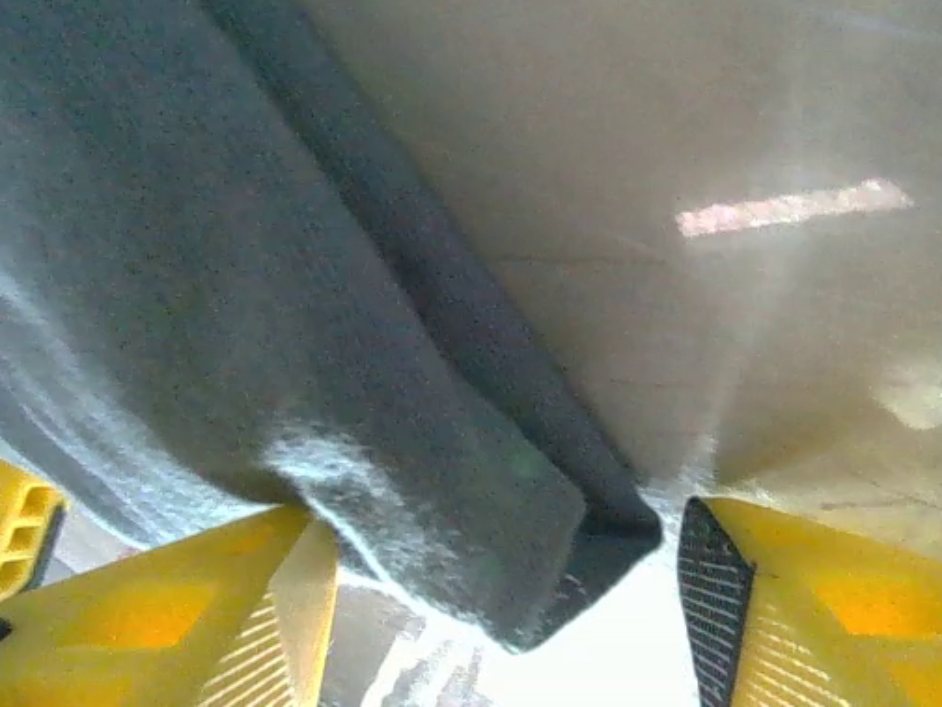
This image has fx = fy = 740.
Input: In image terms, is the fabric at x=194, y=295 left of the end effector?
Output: Yes.
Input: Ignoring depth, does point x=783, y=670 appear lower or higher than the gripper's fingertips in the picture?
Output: Lower.
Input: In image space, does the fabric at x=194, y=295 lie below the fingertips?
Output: No.
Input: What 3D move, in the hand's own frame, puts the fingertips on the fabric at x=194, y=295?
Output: Left 37 mm, up 31 mm and forward 7 mm.
